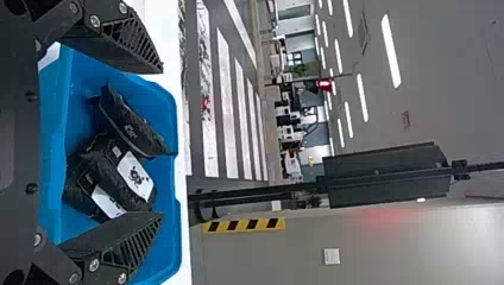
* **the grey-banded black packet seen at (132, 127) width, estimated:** 4 cm.
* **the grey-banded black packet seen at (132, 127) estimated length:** 12 cm.
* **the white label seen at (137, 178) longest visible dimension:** 7 cm.
